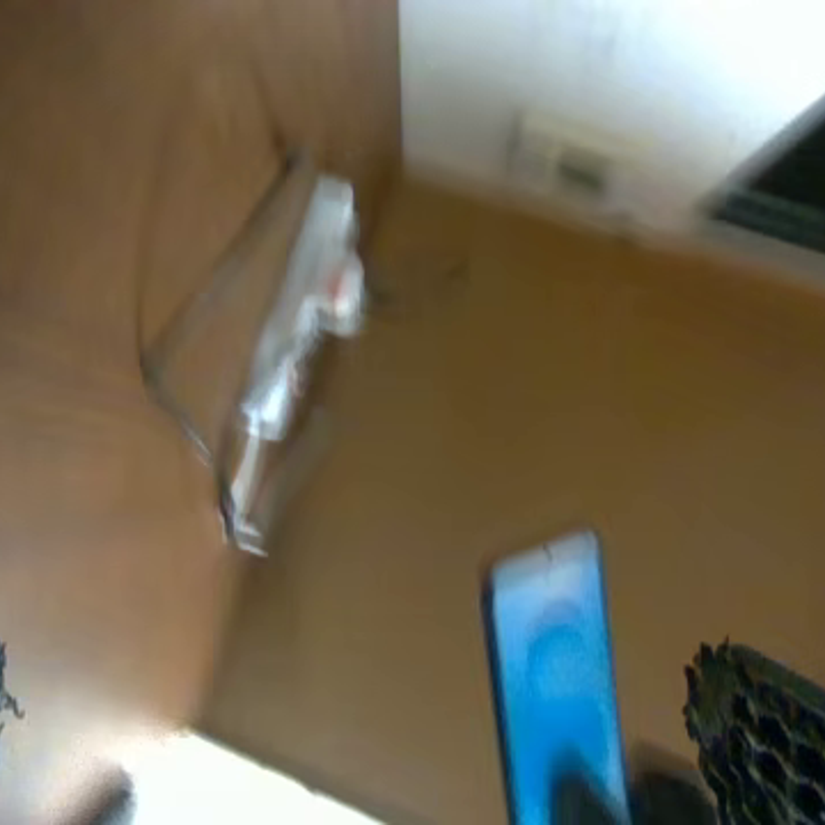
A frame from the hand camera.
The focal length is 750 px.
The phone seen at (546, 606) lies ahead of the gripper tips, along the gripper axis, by 0.20 m.
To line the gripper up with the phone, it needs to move 0.09 m to the right.
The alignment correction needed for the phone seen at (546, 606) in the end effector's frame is 0.09 m to the right and 0.16 m down.
